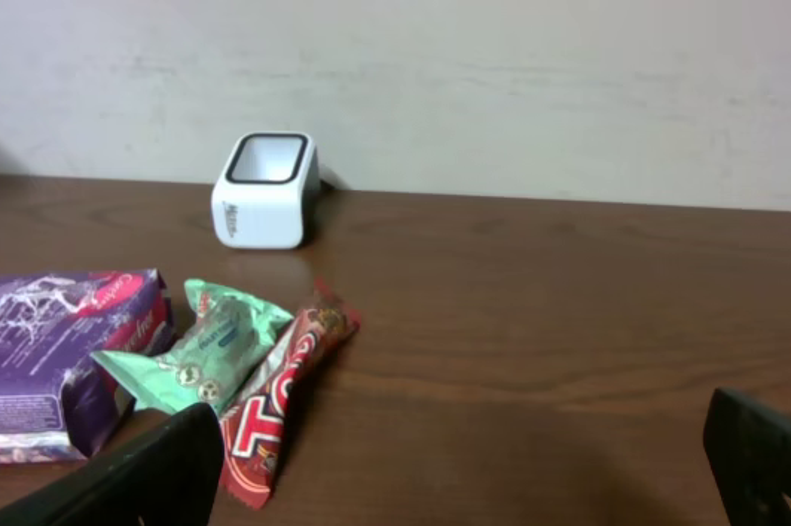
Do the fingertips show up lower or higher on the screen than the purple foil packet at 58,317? Lower.
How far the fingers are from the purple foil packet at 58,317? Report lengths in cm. Around 31 centimetres.
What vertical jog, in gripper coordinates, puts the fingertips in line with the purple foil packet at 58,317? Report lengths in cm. Down by 8 centimetres.
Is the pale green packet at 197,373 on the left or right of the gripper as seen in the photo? Left.
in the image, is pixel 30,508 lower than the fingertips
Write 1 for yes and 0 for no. 1.
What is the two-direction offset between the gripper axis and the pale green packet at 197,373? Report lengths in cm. Left by 15 centimetres, down by 10 centimetres.
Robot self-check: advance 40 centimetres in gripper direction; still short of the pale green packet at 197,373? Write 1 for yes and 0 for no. 0
